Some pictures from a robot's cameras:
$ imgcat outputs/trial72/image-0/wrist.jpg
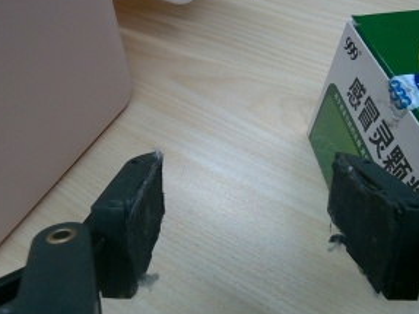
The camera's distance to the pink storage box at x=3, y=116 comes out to 0.131 m.
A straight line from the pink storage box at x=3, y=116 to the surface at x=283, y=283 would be 0.139 m long.
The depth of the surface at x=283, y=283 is 0.141 m.
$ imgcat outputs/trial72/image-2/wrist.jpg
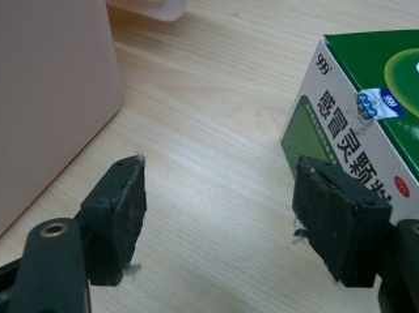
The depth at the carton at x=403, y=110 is 0.107 m.
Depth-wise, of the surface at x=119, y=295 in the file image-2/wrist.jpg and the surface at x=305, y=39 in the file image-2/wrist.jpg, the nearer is the surface at x=119, y=295 in the file image-2/wrist.jpg.
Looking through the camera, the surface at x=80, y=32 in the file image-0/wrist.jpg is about 0.149 m away.
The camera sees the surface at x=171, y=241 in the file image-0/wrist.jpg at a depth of 0.153 m.
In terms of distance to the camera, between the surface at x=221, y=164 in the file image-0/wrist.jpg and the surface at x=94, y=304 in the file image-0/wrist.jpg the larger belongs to the surface at x=221, y=164 in the file image-0/wrist.jpg.
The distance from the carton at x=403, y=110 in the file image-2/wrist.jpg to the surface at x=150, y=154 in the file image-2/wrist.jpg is 0.132 m.
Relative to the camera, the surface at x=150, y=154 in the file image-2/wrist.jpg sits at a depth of 0.180 m.
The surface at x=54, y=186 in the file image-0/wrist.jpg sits 0.172 m from the camera.
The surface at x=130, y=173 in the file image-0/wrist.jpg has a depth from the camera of 0.086 m.
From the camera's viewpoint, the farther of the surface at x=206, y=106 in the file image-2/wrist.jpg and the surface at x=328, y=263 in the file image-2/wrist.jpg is the surface at x=206, y=106 in the file image-2/wrist.jpg.
